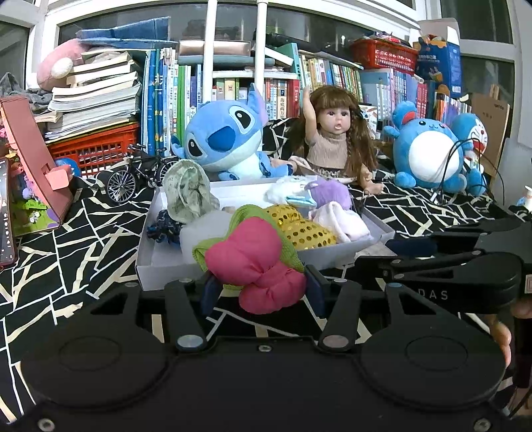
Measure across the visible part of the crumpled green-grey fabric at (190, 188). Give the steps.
Physical span ≈ 5.7 cm
Opposite edges: (167, 199), (209, 180)
Apparent span = sqrt((209 - 167)^2 + (199 - 180)^2) = 46 px
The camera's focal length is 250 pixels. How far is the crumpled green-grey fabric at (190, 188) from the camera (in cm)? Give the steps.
Distance from the camera = focal length * physical span / apparent span = 250 * 5.7 / 46 = 31.0 cm
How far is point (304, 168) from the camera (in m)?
0.538
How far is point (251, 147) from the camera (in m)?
0.433
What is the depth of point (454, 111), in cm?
63.6
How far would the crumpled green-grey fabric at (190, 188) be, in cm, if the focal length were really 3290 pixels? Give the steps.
Distance from the camera = focal length * physical span / apparent span = 3290 * 5.7 / 46 = 407.7 cm
